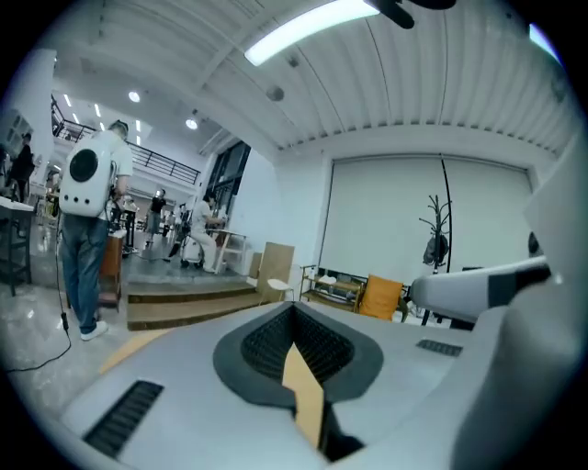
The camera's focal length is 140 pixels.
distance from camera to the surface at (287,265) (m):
2.130
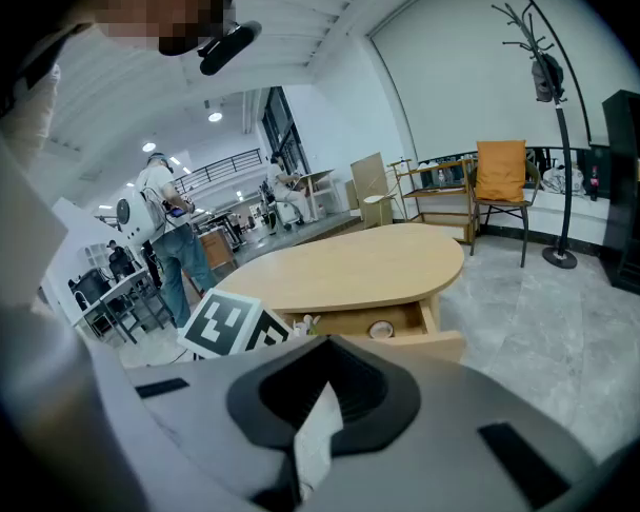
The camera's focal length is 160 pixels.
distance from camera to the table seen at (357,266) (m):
0.441
